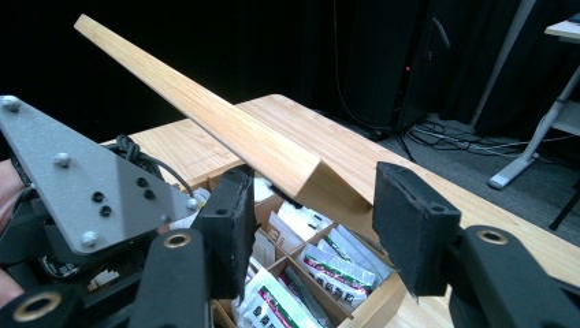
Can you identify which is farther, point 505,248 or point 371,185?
point 371,185

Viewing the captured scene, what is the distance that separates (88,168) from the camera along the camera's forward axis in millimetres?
137

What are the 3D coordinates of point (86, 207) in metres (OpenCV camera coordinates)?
(-0.091, 0.019, 0.133)

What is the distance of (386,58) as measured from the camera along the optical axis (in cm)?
163.1

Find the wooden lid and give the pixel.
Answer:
(225, 126)

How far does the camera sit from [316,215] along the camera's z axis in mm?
307

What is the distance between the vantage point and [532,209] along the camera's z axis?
141.1cm

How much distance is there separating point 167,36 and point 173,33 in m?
0.023

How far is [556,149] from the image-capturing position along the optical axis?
5.865 feet

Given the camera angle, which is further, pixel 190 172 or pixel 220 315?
pixel 190 172

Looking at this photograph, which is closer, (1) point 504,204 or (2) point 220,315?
(2) point 220,315

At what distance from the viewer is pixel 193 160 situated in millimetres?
487

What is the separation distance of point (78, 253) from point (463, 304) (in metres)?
0.145

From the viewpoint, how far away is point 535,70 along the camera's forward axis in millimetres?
1698

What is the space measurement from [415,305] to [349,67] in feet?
5.485

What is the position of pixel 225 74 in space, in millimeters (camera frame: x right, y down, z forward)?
(-280, -399, 1304)

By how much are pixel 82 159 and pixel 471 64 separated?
230.3cm

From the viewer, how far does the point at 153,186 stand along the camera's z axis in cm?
16.1
